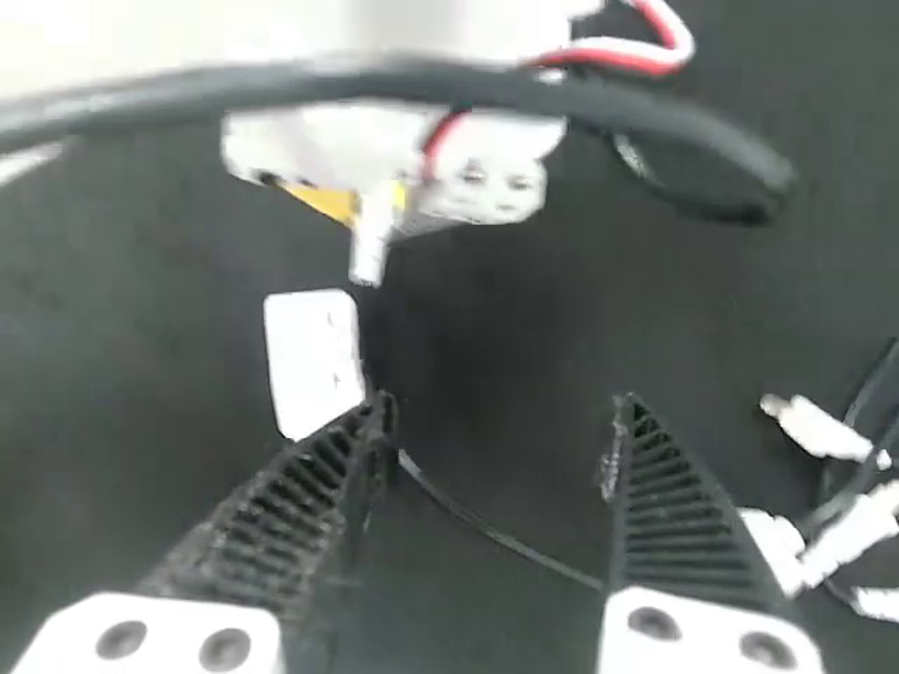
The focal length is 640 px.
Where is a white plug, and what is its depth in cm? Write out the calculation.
Position in the image: (816, 431)
Edge pixels: (763, 396), (861, 461)
Span in pixels = sqrt((861 - 763)^2 + (461 - 396)^2) = 118 px
True span: about 4.5 cm
Depth = focal length * true span / span in pixels = 640 * 4.5 / 118 = 24.4 cm
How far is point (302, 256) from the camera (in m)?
0.24
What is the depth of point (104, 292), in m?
0.23
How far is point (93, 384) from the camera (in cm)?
22.8
